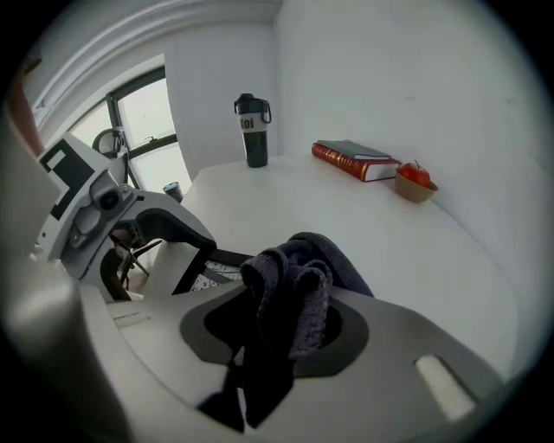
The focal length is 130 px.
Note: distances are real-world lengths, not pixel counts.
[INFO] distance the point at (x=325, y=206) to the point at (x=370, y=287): 15 cm
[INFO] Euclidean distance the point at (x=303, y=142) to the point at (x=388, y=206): 82 cm
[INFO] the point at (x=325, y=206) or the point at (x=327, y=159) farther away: the point at (x=327, y=159)
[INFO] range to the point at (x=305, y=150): 86 cm
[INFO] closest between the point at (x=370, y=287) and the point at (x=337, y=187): the point at (x=370, y=287)
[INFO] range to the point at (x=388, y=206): 22 cm
